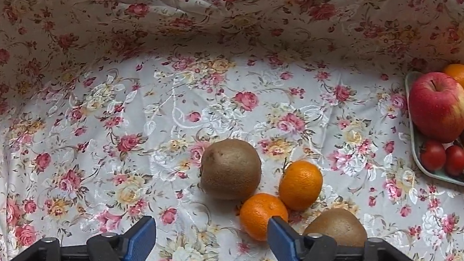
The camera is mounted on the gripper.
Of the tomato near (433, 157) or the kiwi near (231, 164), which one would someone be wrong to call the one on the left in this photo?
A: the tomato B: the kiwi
A
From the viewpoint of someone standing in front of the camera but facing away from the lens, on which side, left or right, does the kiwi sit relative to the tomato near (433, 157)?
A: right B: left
B
